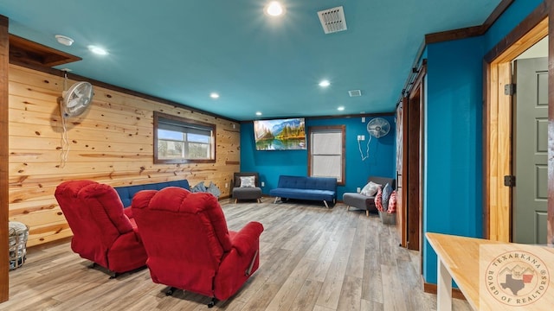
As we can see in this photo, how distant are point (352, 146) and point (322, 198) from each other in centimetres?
172

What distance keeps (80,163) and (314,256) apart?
12.0 ft

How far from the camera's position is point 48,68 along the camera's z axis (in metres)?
3.18

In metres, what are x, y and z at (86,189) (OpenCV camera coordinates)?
(-1.75, 0.31, 2.15)

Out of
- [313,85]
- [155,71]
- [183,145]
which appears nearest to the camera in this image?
[155,71]

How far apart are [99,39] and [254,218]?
3710 mm

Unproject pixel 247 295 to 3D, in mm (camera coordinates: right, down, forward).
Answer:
(-269, 1266, 2105)

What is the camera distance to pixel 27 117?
2.97 metres

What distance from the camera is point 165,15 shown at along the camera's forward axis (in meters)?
1.95

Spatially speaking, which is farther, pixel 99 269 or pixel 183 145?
pixel 183 145

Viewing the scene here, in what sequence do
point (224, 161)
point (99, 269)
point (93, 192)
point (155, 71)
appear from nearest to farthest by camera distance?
point (93, 192)
point (99, 269)
point (155, 71)
point (224, 161)

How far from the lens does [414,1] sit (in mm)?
1731

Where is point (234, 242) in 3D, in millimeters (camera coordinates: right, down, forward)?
(-367, 746, 2006)

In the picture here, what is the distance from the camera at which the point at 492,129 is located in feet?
6.41

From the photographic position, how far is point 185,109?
541 centimetres

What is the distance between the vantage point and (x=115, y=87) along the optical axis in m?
3.96

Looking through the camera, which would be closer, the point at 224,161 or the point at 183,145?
the point at 183,145

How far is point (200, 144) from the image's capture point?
600 cm

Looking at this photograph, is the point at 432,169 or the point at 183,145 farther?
the point at 183,145

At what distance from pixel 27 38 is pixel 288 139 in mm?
5296

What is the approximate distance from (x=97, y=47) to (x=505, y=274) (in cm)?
368

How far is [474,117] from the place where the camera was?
208 centimetres

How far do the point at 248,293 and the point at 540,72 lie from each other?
3166 mm
